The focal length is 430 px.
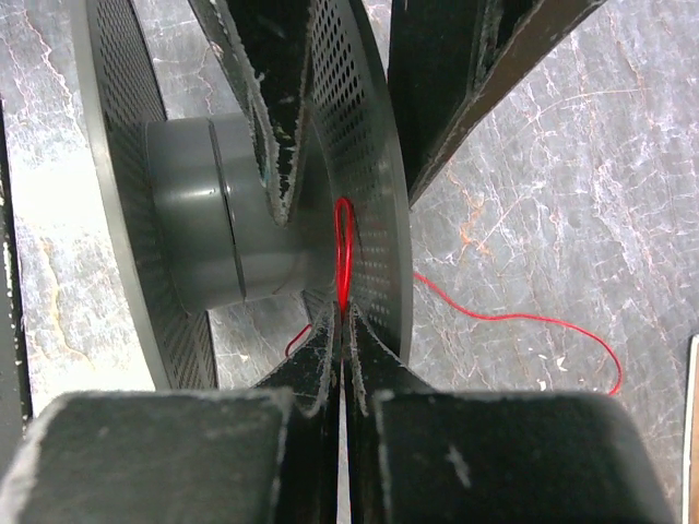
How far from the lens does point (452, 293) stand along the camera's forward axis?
322 millimetres

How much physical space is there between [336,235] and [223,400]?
0.393ft

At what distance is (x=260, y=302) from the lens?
0.285 meters

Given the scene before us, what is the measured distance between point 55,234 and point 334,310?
21.3cm

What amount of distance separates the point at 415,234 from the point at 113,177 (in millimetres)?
251

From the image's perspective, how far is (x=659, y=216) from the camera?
0.378 m

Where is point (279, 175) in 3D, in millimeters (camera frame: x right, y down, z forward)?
(-16, -21, 102)

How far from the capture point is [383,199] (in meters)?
0.110

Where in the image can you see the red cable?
(524, 317)

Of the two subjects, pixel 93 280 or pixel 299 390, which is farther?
pixel 93 280

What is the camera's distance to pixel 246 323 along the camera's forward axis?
0.283 metres

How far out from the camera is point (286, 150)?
0.308ft

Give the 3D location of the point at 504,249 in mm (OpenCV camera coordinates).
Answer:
(123, -10, 335)

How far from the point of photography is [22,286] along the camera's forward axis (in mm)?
251

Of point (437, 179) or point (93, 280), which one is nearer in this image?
point (93, 280)

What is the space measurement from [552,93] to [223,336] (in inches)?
12.79

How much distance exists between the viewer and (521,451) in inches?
1.23

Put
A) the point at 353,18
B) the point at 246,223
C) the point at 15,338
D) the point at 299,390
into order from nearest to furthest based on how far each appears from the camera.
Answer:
1. the point at 299,390
2. the point at 353,18
3. the point at 246,223
4. the point at 15,338
